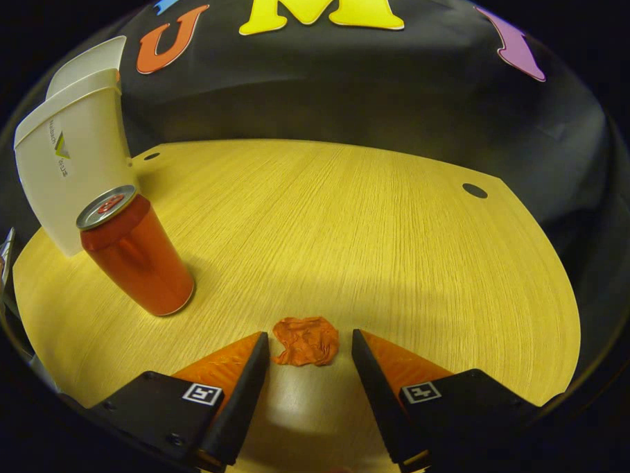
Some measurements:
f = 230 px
What's the depth of point (429,300) in this frame?
=> 18 cm
What distance separates point (450,319) from the camera?
=> 16 cm
Quick check: how far is the crumpled paper near (305,340) from the desktop near (352,218)?
=> 17 cm
